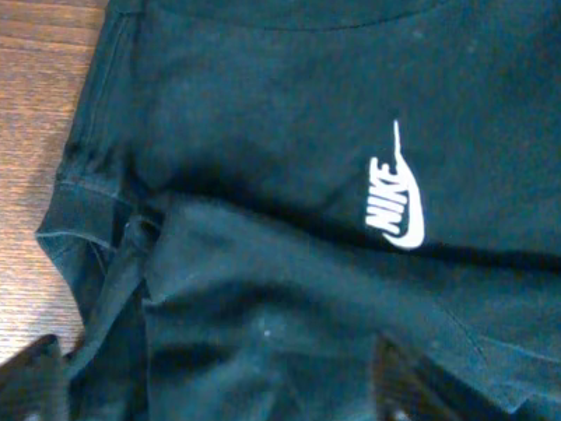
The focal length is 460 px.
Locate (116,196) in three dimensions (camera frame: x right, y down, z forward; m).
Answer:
(-0.064, -0.005, 0.172)

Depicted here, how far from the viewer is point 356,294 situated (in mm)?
183

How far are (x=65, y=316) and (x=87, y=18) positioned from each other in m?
0.118

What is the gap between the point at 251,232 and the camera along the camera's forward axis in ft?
0.556

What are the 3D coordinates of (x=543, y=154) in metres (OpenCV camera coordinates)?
(0.103, -0.022, 0.193)

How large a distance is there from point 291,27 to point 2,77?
112 mm

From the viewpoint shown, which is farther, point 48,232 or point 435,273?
point 435,273

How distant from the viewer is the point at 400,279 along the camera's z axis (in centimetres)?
18.5

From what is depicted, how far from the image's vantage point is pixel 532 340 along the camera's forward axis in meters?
0.199

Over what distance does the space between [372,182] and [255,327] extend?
7.4 cm

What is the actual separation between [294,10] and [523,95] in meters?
0.096

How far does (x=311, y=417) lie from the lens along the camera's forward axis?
187 mm

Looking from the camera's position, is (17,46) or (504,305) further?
(504,305)

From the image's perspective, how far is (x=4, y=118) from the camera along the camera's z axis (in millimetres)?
161

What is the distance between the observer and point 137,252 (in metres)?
0.165

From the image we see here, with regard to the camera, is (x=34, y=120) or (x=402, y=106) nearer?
(x=34, y=120)

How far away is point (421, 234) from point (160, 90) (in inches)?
4.65

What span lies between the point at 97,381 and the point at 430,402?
0.143m

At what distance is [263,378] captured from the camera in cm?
18.4

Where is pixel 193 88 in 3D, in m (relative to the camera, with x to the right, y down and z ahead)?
(-0.034, -0.047, 0.171)

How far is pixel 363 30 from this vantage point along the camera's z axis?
0.177 meters
